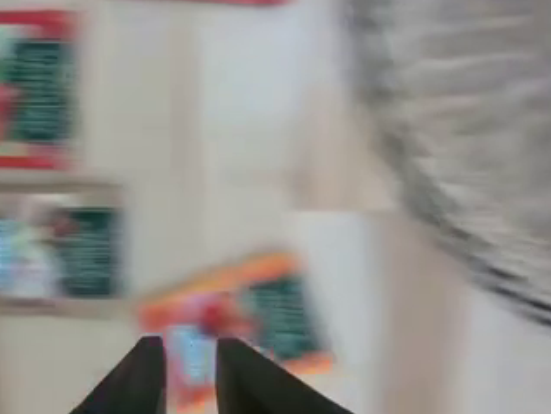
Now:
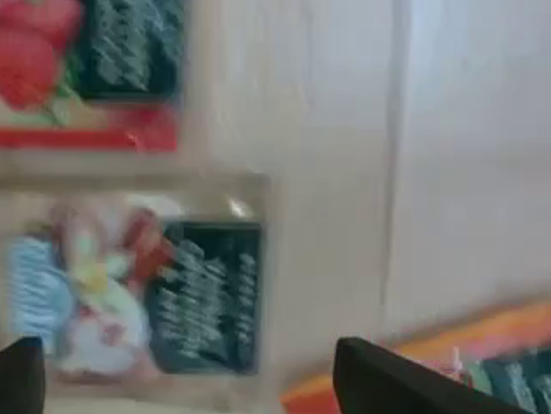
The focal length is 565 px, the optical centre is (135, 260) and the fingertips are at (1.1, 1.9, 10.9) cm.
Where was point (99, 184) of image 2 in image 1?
[28, 188]
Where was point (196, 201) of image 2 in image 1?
[84, 198]
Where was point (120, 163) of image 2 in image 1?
[39, 177]
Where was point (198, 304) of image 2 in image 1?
[85, 256]
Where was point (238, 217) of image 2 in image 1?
[107, 207]
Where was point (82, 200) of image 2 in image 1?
[19, 197]
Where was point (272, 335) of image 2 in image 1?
[127, 274]
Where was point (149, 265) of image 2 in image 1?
[59, 234]
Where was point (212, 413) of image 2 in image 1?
[94, 320]
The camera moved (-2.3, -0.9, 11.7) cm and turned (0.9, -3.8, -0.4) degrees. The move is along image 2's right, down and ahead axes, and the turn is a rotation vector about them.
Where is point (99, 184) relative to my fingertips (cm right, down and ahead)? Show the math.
Same point in image 1: (28, 188)
Lens distortion: small
Corrected for the turn = (28, 188) rotated by (-0.9, 3.8, 0.4) degrees = (67, 197)
Parallax in x = 67 - 99 = -32 px
Pixels from centre = 67 - 135 = -68 px
Depth = (focal length * move right - pixels from centre * move ahead) / parallax = (565 * (-2.3) - (-68) * 11.7) / (-32) = (-1299.5 - (-795.6)) / (-32) = -503.9 / (-32) = 15.7 cm
Right of the camera = (x - centre x) * depth / focal length = (99 - 135) * 15.7 / 565 = -1.0 cm
Down from the camera = (y - centre y) * depth / focal length = (184 - 260) * 15.7 / 565 = -2.1 cm
Offset = (right, down, depth) - fingertips = (-1.0, -2.1, 15.7) - (1.1, 1.9, 10.9) = (-2.1, -4.0, 4.8) cm
Is that point where the fingertips would close? no
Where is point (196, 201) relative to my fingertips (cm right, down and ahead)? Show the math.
Same point in image 1: (84, 198)
Lens distortion: small
Corrected for the turn = (84, 198) rotated by (-0.9, 3.8, 0.4) degrees = (122, 207)
Parallax in x = 122 - 196 = -74 px
Pixels from centre = 122 - 135 = -13 px
Depth = (focal length * move right - pixels from centre * move ahead) / parallax = (565 * (-2.3) - (-13) * 11.7) / (-74) = (-1299.5 - (-152.1)) / (-74) = -1147.4 / (-74) = 15.5 cm
Right of the camera = (x - centre x) * depth / focal length = (196 - 135) * 15.5 / 565 = 1.7 cm
Down from the camera = (y - centre y) * depth / focal length = (201 - 260) * 15.5 / 565 = -1.6 cm
Offset = (right, down, depth) - fingertips = (1.7, -1.6, 15.5) - (1.1, 1.9, 10.9) = (0.6, -3.5, 4.6) cm
Is that point where the fingertips would close? no
